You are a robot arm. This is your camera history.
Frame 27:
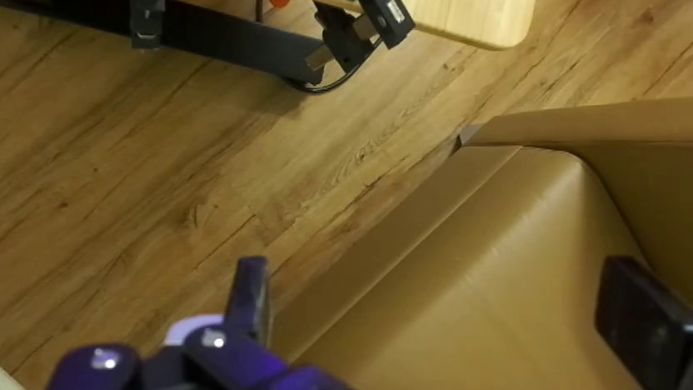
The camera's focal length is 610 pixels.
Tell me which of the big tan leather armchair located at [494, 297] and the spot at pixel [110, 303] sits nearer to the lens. The big tan leather armchair located at [494, 297].
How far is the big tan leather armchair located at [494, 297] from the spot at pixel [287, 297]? Approximately 55.6cm.
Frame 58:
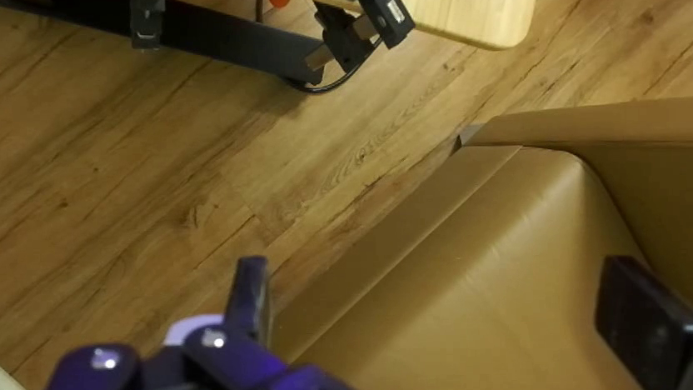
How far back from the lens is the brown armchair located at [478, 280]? Approximately 84.4cm.
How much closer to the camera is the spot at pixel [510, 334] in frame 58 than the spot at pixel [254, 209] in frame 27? 40.9cm.
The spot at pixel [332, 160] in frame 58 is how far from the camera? Approximately 131.2cm.
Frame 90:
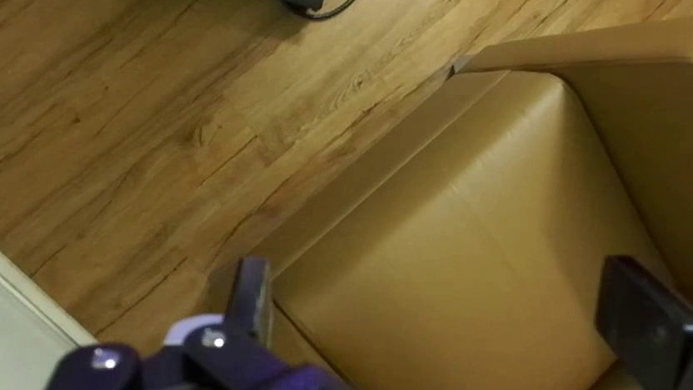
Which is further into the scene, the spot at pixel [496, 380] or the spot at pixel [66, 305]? The spot at pixel [66, 305].
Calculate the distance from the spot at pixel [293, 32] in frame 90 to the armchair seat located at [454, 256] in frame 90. Approximately 65.8cm.
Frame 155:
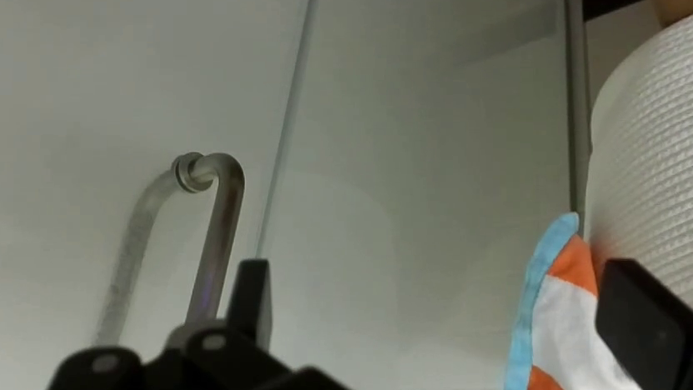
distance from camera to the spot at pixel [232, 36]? Approximately 56.1cm.
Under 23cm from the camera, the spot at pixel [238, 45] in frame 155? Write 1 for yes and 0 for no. 0
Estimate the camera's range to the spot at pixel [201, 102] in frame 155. Approximately 52.9cm.
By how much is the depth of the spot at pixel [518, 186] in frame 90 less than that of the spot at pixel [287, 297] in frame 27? 34.8cm.
